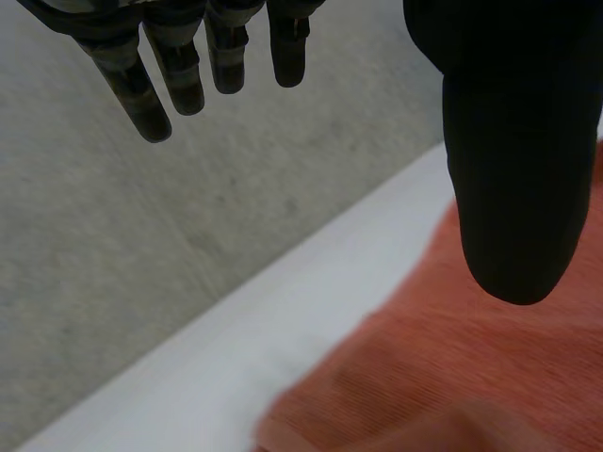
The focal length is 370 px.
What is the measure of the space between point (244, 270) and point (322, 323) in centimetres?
30.7

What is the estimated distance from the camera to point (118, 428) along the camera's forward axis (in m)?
0.395

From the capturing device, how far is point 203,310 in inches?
24.96

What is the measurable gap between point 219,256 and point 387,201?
335mm

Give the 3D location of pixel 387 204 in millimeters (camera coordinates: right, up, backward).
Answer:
(163, 47, -707)

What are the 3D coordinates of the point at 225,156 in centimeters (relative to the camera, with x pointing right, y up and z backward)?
(-14.0, 13.2, -67.3)

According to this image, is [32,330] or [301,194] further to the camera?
[301,194]

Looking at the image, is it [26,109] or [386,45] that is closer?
[26,109]

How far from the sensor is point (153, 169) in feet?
2.016

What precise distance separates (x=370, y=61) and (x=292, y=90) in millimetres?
231

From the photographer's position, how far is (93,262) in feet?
1.854

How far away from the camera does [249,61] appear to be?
70.6 cm

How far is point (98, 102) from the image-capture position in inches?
22.99

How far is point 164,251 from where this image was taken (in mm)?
614

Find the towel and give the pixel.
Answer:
[471, 378]

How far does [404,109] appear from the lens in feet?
2.906

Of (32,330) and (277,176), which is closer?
(32,330)

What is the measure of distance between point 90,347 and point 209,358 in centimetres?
23.7
